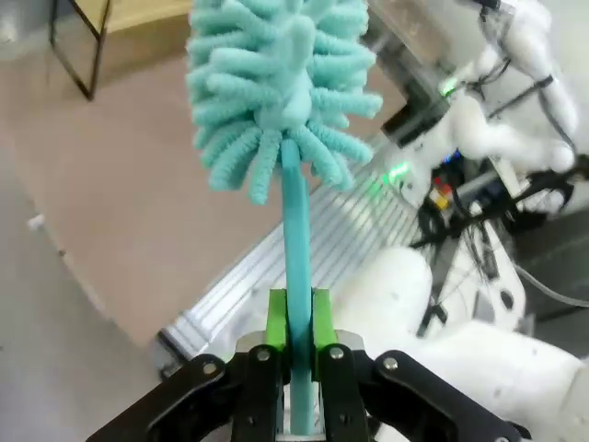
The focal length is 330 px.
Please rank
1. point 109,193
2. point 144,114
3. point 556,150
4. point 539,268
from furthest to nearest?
1. point 539,268
2. point 556,150
3. point 144,114
4. point 109,193

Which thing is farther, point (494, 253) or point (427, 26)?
point (427, 26)

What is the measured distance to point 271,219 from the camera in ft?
2.12

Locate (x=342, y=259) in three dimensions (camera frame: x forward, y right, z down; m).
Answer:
(0.907, 0.130, 0.091)

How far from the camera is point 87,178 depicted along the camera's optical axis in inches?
18.47

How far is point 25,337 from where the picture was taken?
2.889ft

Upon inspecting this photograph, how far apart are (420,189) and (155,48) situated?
949 mm

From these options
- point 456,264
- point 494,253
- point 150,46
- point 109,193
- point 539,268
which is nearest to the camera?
point 109,193

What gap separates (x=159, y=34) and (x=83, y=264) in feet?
1.80

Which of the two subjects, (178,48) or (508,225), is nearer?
(178,48)

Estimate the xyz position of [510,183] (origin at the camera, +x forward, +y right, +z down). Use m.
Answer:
(1.868, 1.412, -0.278)

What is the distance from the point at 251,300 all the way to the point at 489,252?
99.1 cm

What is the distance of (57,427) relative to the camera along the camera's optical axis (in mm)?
820

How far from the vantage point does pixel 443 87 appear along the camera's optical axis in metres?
1.86

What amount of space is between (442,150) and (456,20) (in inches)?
108.04

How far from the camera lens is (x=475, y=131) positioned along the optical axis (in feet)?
2.86

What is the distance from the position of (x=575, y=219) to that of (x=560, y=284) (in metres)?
0.73

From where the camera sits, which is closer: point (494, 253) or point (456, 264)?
point (456, 264)

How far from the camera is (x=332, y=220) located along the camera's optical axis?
937 millimetres

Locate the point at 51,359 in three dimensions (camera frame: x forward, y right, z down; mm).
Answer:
(914, -886, 486)

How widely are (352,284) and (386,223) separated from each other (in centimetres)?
67.9

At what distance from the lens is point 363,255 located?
958 mm

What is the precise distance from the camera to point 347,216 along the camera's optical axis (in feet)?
3.19
